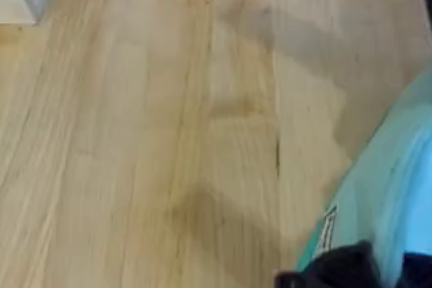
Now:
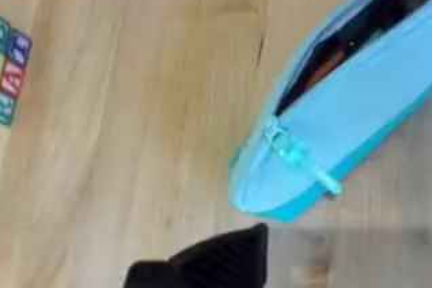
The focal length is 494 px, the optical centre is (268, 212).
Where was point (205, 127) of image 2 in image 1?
[216, 267]
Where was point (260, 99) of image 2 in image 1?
[292, 218]
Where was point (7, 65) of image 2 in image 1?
out of view
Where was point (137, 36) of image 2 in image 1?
[95, 155]
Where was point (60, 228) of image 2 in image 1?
out of view
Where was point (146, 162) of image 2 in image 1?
out of view
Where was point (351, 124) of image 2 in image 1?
out of view
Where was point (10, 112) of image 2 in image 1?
out of view
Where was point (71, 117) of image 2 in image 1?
out of view
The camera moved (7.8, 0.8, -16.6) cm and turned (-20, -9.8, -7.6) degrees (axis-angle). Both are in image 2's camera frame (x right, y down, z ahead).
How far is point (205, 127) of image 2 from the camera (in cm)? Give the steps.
Same point in image 1: (216, 267)
Lens distortion: small
Corrected for the turn = (216, 267) rotated by (20, 9.8, 7.6) degrees = (306, 90)
Shift in x = 306 - 205 = 101 px
Pixels from centre = 306 - 268 = 38 px
Depth = (focal length * move right - pixels from centre * move ahead) / shift = (494 * 7.8 - 38 * (-16.6)) / 101 = (3853.2 - (-630.8)) / 101 = 4484 / 101 = 44.4 cm
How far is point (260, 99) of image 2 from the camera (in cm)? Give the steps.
Same point in image 1: (292, 218)
Lens distortion: small
Corrected for the turn = (292, 218) rotated by (20, 9.8, 7.6) degrees = (394, 47)
Shift in x = 394 - 260 = 134 px
Pixels from centre = 394 - 268 = 126 px
Depth = (focal length * move right - pixels from centre * move ahead) / shift = (494 * 7.8 - 126 * (-16.6)) / 134 = (3853.2 - (-2091.6)) / 134 = 5944.8 / 134 = 44.4 cm
